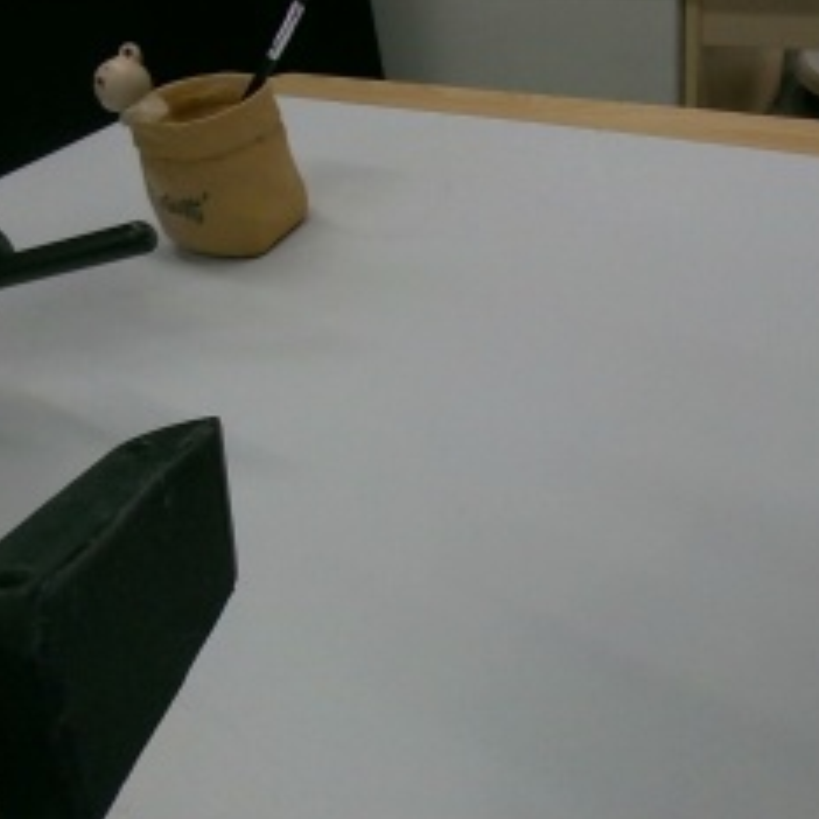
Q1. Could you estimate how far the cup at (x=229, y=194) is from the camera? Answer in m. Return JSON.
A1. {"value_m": 0.388}

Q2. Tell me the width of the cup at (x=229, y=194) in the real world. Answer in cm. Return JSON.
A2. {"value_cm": 7.6}

